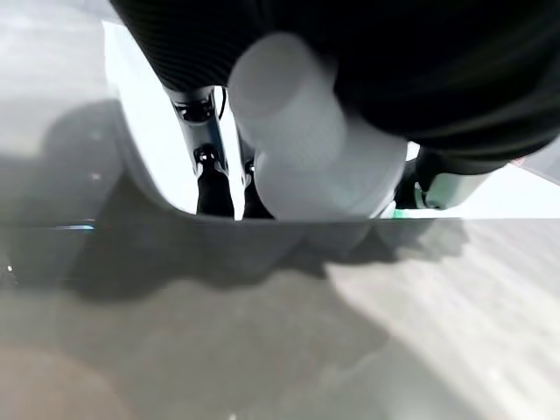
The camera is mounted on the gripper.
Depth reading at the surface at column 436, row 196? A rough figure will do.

5 inches

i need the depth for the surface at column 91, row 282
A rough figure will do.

2 inches

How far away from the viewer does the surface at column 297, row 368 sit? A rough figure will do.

2 inches

